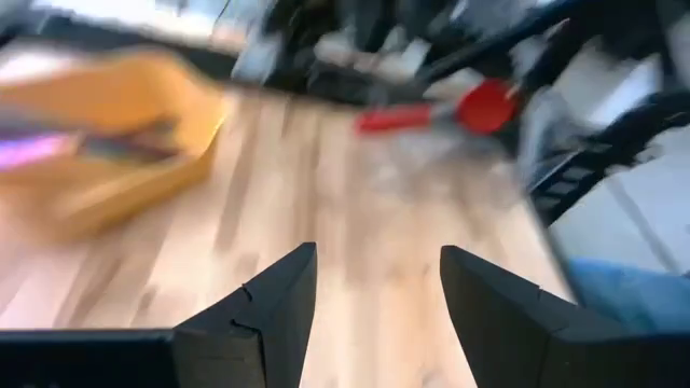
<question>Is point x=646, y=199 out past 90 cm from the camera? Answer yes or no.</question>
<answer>yes</answer>
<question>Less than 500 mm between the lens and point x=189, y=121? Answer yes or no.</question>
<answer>yes</answer>
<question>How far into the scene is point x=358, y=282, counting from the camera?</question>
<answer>35.7 cm</answer>
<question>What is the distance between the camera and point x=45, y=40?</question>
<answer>46.0 cm</answer>
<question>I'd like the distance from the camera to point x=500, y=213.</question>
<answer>48.7 cm</answer>
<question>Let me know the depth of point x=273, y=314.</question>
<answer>6.5 cm</answer>
